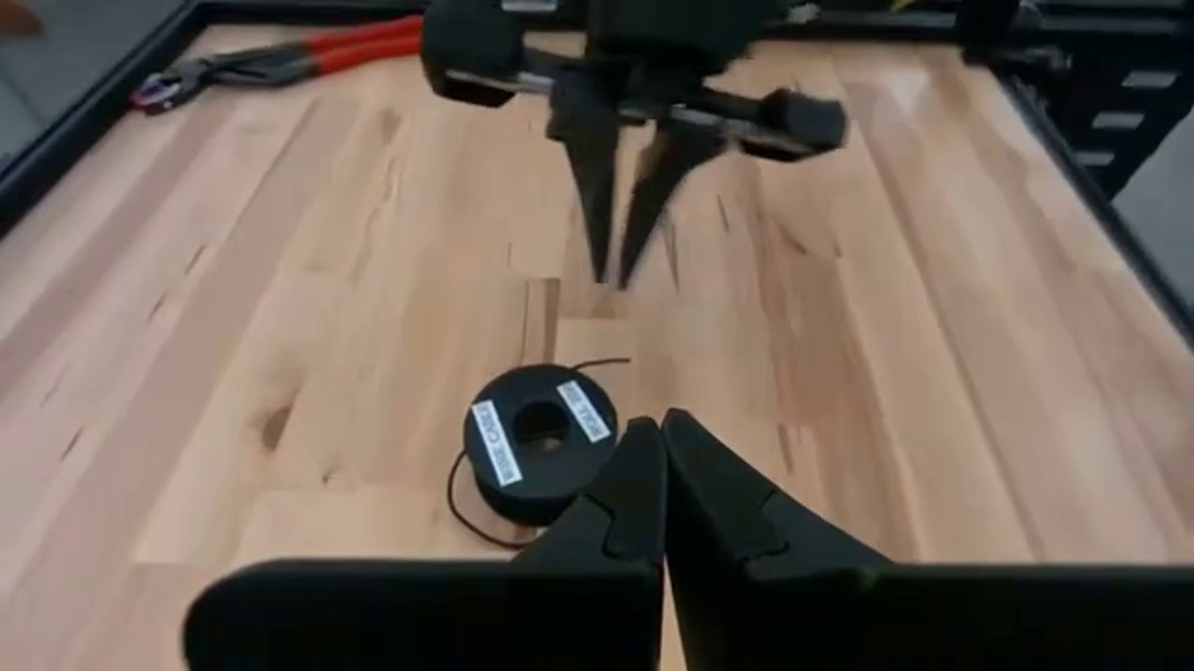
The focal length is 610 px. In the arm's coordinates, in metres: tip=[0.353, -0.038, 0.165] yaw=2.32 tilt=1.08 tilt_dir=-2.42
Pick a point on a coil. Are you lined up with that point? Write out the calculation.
Coil: at (540, 438)
Going straight down, the gripper lands: below the picture
Gap right in the picture ≈ -0.034 m
Gap up in the picture ≈ 0.090 m
Picture right, in the arm's axes = (cos(yaw), sin(yaw)) = (cos(2.32), sin(2.32)) = (-0.681, 0.732)
Picture up, in the arm's axes = (-sin(yaw), cos(yaw)) = (-0.732, -0.681)
Move = gap right × picture right + gap up × picture up = -0.034 × (-0.681, 0.732) + 0.090 × (-0.732, -0.681) = (-0.043, -0.086) m
New position = tip + move = (0.353, -0.038) + (-0.043, -0.086) = (0.310, -0.124) m
Distance to move = √((-0.043)² + (-0.086)²) = 0.096 m
Lined up (within 0.02 m)? 0.096 ≥ 0.02, so no
